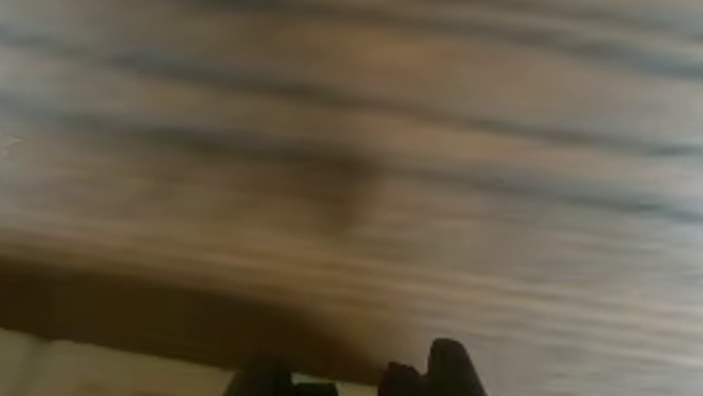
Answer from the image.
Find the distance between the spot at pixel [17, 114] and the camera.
Around 10.7 cm.
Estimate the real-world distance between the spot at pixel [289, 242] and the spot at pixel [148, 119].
About 2.5 cm.
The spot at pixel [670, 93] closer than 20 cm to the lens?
Yes.
